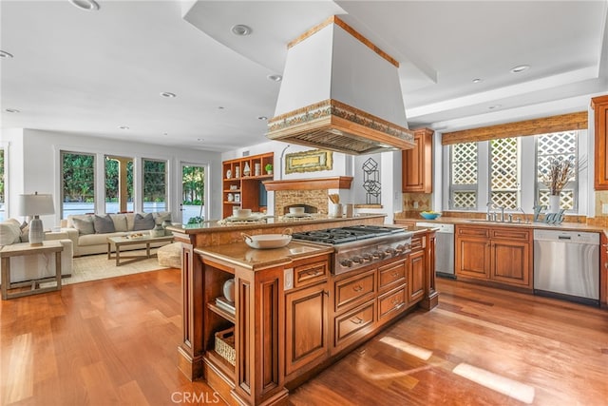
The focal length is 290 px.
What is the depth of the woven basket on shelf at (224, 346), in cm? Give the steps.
Edge pixels: (231, 327), (233, 366)
Physical span ≈ 24.8 cm
Span in pixels = √((233 − 231)² + (366 − 327)²) = 39 px
Distance = focal length × physical span ÷ span in pixels = 290 × 24.8 ÷ 39 = 184.4 cm
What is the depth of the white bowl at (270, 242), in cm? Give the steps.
Edge pixels: (244, 241), (290, 241)
Physical span ≈ 30.3 cm
Span in pixels = 290 − 244 = 46 px
Distance = focal length × physical span ÷ span in pixels = 290 × 30.3 ÷ 46 = 191.0 cm
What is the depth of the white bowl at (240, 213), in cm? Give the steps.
Edge pixels: (232, 212), (251, 213)
Physical span ≈ 15.9 cm
Span in pixels = √((251 − 232)² + (213 − 212)²) = 19 px
Distance = focal length × physical span ÷ span in pixels = 290 × 15.9 ÷ 19 = 242.7 cm
